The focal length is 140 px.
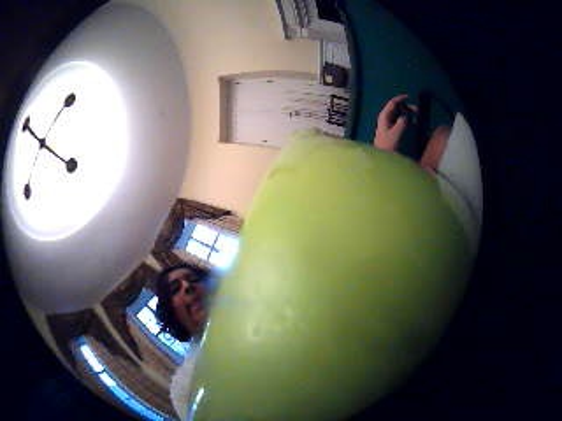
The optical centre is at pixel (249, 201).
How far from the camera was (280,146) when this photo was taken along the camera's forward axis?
256.3 centimetres
